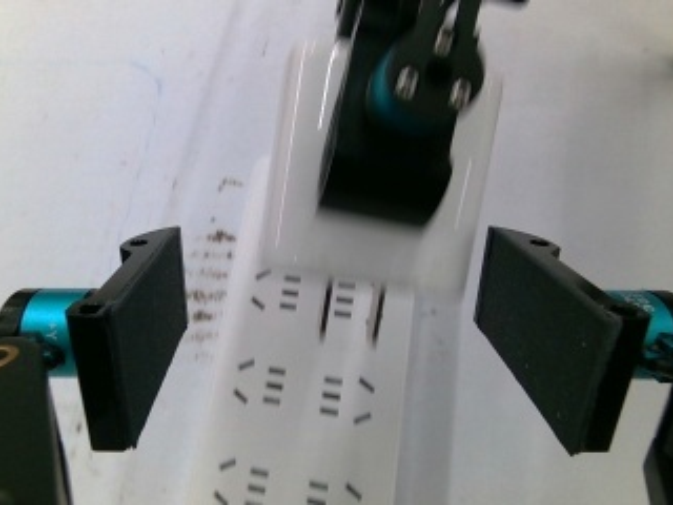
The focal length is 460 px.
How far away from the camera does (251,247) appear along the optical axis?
220 mm

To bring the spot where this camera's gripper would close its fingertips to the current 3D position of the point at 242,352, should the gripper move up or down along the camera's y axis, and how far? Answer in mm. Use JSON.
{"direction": "down", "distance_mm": 38}

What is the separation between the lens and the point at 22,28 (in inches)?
12.45

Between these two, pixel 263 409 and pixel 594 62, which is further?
pixel 594 62

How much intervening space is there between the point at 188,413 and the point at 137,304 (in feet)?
0.541

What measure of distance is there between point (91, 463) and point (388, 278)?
0.630 ft

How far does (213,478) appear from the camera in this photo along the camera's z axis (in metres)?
0.189

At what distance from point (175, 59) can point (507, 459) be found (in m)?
0.299

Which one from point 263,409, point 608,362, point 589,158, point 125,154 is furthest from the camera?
point 125,154

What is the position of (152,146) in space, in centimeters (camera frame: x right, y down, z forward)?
(-11.5, -6.6, 27.5)

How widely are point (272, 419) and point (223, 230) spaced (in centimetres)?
10.9

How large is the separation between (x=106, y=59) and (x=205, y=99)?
0.281ft

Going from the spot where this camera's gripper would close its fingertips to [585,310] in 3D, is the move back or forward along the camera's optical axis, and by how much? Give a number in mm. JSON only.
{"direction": "back", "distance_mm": 33}

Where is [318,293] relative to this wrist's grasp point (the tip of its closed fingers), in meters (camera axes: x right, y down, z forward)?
(-0.007, 0.011, 0.097)

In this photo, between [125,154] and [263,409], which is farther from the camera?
[125,154]

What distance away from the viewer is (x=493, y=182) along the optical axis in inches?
9.90

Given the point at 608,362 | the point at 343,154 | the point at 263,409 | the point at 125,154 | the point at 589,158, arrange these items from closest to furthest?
the point at 608,362 → the point at 343,154 → the point at 263,409 → the point at 589,158 → the point at 125,154

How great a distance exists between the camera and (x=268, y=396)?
0.198m

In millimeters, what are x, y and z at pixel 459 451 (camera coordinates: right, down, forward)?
(55, 91, 213)

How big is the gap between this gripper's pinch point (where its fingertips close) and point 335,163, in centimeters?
3.2

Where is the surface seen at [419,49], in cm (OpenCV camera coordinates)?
(2.0, -5.1, 11.6)

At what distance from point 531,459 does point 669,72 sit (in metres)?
0.218

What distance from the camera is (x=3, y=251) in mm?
260

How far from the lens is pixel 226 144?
27.1 cm

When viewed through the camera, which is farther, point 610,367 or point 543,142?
point 543,142

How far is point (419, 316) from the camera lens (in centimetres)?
23.3

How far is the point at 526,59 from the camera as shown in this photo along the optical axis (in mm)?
273
